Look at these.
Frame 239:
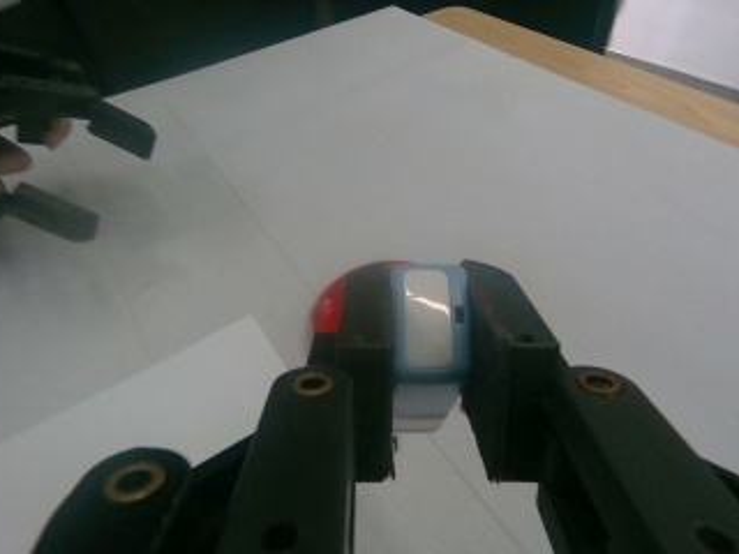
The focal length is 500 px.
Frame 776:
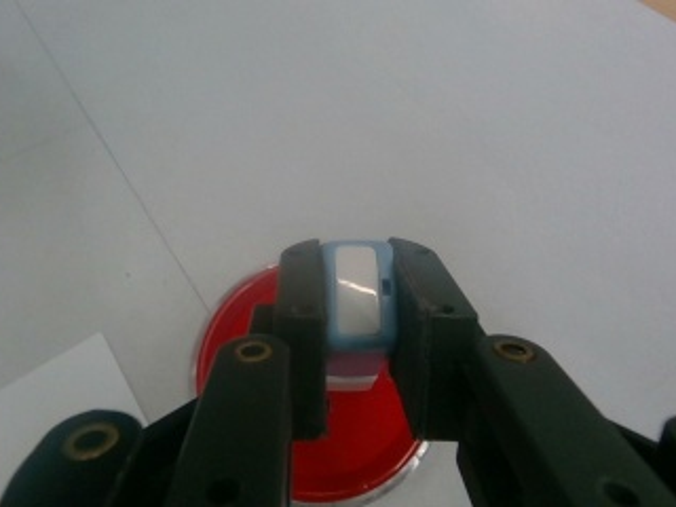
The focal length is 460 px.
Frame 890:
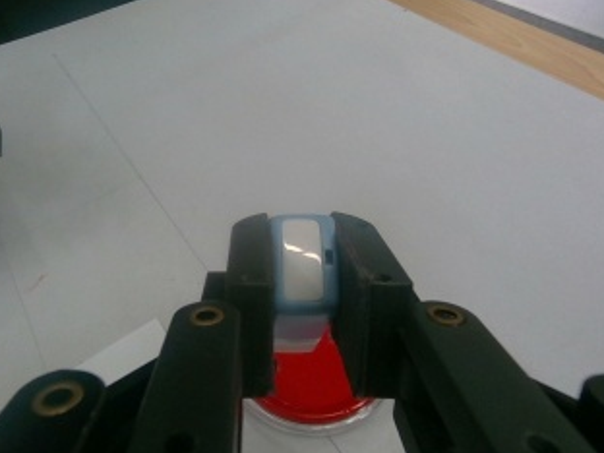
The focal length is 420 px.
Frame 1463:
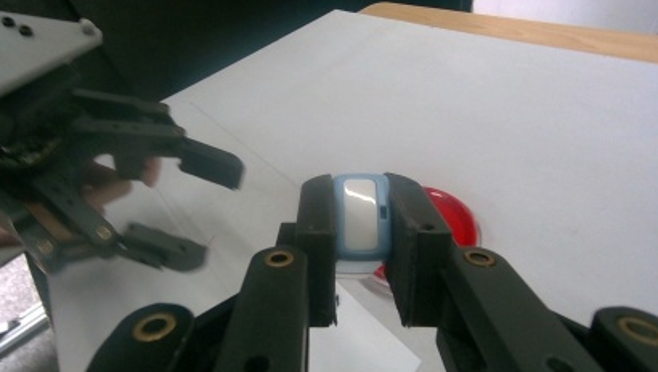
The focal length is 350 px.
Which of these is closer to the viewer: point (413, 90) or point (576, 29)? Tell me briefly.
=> Going with point (413, 90).
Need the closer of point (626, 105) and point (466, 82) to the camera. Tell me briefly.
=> Closer: point (626, 105)
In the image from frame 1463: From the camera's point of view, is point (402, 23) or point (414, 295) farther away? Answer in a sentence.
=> My answer is point (402, 23).
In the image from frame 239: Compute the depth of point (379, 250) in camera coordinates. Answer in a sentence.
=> Point (379, 250) sits about 30.3 cm away.
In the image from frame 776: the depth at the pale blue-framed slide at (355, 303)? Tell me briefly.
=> Depth: 9.0 cm.
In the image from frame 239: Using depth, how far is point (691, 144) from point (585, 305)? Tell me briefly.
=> Around 18.0 cm, point to point.
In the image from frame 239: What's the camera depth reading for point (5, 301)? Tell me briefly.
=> Approximately 30.5 cm.
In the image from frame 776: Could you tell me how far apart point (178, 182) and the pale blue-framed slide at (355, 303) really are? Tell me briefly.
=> Close to 13.0 cm.
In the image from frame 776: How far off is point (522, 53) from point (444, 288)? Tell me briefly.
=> Around 21.2 cm, point to point.
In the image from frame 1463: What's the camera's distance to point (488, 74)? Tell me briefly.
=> Somewhere near 34.9 cm.
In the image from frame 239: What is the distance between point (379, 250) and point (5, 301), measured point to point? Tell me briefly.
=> 22.8 cm or so.
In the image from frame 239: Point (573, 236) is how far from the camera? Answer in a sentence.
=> The camera is 29.4 cm from point (573, 236).
